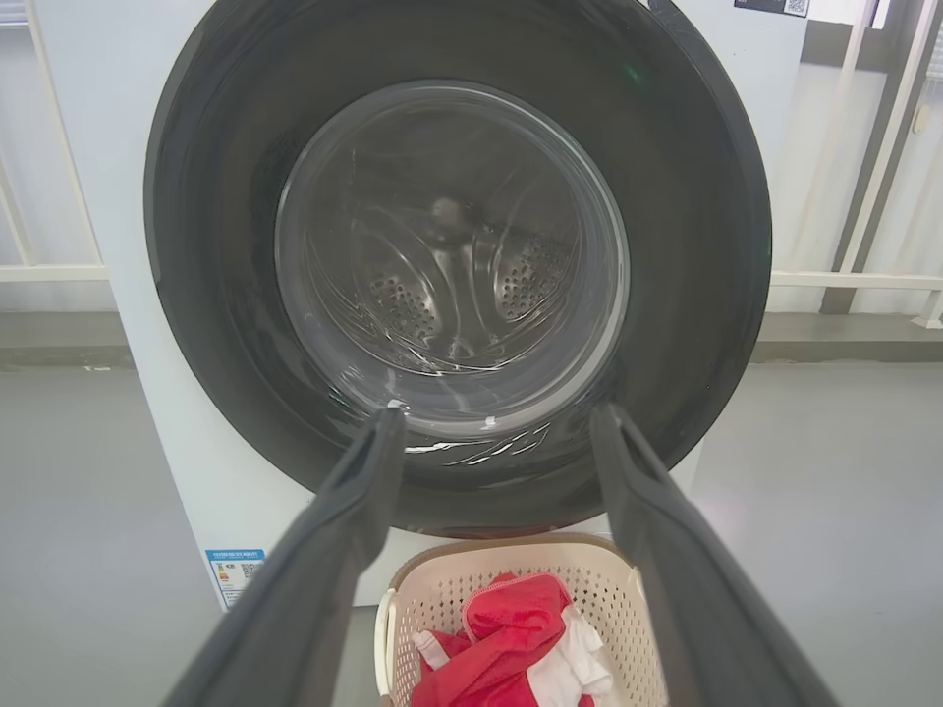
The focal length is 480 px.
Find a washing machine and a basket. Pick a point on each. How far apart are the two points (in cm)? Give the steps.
Washing machine: at (425, 192), depth ≈ 41.3 cm
Basket: at (456, 568), depth ≈ 54.7 cm
Difference across the image ≈ 38.9 cm
Depth difference = 54.7 - 41.3 = 13.4 cm
Distance = √(difference across the image² + depth difference²) = √(38.9² + 13.4²) = 41.1 cm
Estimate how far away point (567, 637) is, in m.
0.48
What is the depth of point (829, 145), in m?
1.29
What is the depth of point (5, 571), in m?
0.64
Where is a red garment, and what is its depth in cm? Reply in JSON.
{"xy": [478, 661], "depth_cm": 42.7}
